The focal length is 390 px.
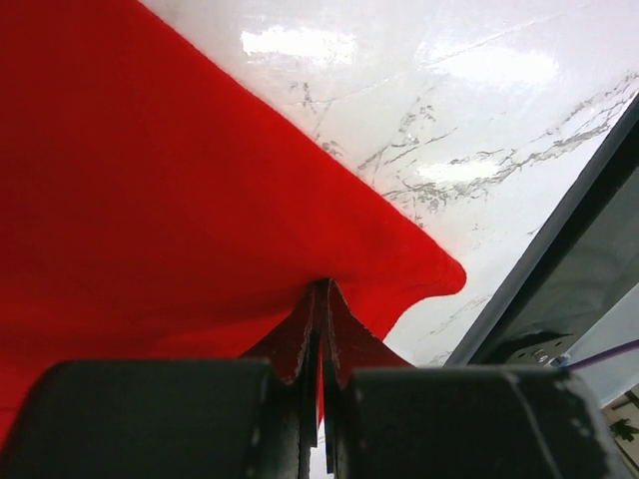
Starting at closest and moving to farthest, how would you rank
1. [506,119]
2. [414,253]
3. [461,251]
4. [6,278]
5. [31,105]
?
[31,105] → [6,278] → [506,119] → [414,253] → [461,251]

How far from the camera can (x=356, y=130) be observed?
0.110m

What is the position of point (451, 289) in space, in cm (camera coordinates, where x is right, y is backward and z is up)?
(6.2, -19.0, -2.4)

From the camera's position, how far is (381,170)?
124mm

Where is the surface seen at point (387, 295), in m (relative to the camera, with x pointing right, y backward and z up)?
(0.027, -0.171, -0.024)

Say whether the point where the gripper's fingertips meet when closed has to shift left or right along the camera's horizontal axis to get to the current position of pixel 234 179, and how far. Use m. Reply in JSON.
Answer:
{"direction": "left", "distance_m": 0.022}

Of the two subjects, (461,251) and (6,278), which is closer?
(6,278)

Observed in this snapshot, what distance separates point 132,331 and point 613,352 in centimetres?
38.8

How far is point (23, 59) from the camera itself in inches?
2.76

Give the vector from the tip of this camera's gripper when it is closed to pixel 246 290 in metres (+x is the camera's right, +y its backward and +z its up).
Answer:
(-0.025, 0.019, 0.002)

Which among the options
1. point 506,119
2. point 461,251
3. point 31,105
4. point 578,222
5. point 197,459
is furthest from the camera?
point 578,222

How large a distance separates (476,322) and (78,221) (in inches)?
8.56

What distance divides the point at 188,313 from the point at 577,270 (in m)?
0.224

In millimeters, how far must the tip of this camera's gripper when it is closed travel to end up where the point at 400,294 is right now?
44

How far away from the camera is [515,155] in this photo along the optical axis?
0.472ft

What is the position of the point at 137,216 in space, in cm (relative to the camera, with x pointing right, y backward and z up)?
(-4.7, -9.8, 0.6)

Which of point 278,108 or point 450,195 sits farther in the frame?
point 450,195

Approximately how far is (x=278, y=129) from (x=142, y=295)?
0.065 metres

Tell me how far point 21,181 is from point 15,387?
77 millimetres

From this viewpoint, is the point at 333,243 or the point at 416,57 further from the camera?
the point at 333,243

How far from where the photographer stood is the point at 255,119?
0.094m

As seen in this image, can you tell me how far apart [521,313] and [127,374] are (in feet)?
0.853

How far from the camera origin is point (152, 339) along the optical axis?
0.131 m

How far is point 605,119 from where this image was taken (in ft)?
0.491

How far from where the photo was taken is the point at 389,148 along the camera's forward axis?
119 millimetres

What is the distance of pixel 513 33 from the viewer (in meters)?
0.108

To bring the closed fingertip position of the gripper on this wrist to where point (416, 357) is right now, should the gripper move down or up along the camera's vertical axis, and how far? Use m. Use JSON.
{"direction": "down", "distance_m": 0.053}
